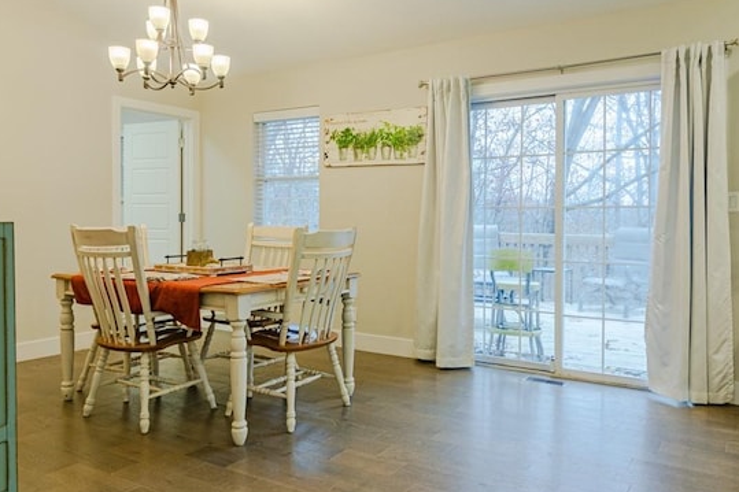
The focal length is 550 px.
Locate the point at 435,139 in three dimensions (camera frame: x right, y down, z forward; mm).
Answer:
(502, -812, 4156)

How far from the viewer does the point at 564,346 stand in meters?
3.86

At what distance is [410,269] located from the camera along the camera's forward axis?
14.7ft

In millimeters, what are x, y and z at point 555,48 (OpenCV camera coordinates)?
(1301, -1376, 3761)

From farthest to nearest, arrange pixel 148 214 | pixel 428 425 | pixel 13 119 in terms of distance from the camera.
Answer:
pixel 148 214, pixel 13 119, pixel 428 425

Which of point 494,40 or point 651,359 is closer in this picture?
point 651,359

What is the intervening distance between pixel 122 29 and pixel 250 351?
3078mm

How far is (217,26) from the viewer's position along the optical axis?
4.58 metres

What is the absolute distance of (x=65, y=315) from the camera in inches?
131

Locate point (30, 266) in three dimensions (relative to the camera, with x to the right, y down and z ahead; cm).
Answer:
(-263, 16, 445)

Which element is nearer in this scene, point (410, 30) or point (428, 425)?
point (428, 425)

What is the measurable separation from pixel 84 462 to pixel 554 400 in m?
2.50

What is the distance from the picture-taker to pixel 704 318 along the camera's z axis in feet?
10.4

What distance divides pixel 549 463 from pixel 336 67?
142 inches

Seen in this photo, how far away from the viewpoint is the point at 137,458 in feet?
8.52

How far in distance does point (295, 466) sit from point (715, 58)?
3194 millimetres

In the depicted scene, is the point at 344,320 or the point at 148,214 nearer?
the point at 344,320

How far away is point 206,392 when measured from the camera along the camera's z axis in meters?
3.19

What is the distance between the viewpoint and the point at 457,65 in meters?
4.17

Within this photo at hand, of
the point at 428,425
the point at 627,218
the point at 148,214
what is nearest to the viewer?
the point at 428,425

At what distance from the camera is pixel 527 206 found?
399cm

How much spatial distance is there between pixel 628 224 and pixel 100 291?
125 inches

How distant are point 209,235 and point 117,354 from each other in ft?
5.32
